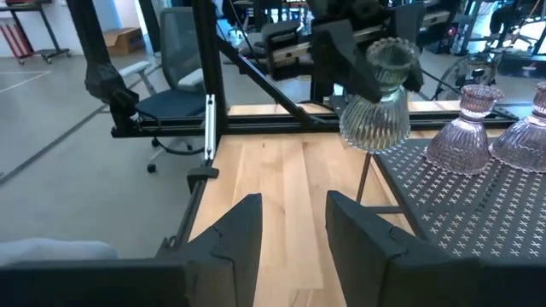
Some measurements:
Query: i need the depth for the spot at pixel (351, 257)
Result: 8 centimeters
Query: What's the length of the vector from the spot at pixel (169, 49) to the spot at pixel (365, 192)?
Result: 195 centimeters
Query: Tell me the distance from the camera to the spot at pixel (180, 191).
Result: 184 centimeters
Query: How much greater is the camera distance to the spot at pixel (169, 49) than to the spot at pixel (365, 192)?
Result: 150 centimeters
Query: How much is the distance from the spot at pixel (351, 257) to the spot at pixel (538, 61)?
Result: 486 centimeters
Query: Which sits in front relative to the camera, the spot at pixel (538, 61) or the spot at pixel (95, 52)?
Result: the spot at pixel (95, 52)
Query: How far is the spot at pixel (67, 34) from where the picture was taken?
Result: 503 centimeters
